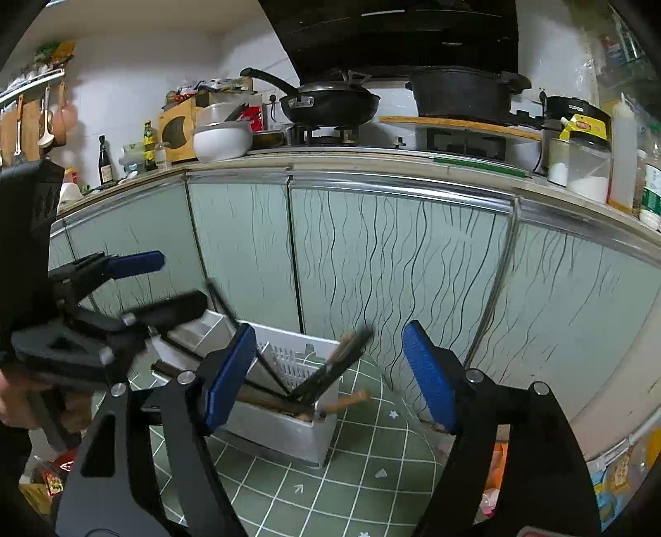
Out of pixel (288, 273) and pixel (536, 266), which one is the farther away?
Pixel (288, 273)
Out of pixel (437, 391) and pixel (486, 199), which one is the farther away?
Pixel (486, 199)
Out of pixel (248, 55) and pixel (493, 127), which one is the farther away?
Pixel (248, 55)
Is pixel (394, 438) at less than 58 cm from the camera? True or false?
True
